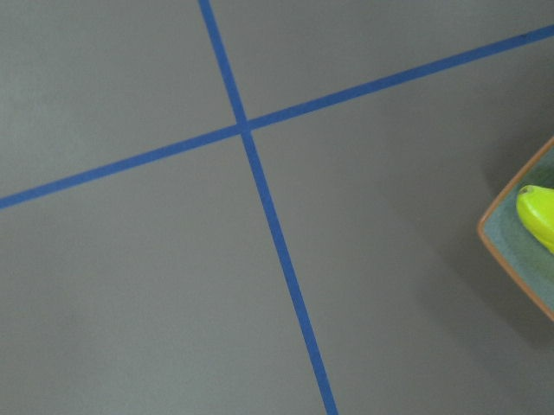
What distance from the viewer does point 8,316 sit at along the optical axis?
1.250 ft

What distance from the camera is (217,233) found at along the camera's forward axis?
373mm

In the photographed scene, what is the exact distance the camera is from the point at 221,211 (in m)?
0.373

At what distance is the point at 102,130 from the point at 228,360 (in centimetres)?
24.5

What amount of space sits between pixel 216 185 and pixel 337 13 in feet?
0.635

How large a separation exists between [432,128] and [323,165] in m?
0.104

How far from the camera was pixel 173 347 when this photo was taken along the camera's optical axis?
374 millimetres

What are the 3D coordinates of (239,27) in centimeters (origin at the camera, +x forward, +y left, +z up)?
(37.3, 3.5, 17.0)

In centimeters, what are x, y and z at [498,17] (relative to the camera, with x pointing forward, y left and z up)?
(36.3, -20.1, 17.4)

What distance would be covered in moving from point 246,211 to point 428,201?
166 millimetres

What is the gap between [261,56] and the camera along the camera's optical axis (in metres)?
0.372

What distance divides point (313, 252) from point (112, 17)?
292 mm

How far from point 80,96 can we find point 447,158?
0.345 m

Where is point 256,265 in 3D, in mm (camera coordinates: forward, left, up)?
(371, 19, -52)

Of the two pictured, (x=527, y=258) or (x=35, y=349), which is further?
(x=35, y=349)

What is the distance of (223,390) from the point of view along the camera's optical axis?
37.1 centimetres

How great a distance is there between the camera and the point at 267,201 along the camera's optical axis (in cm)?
37.1

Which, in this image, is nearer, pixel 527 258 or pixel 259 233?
pixel 527 258

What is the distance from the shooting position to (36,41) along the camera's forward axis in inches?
15.04

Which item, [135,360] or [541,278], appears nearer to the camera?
[541,278]

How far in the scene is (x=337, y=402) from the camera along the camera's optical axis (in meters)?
0.367
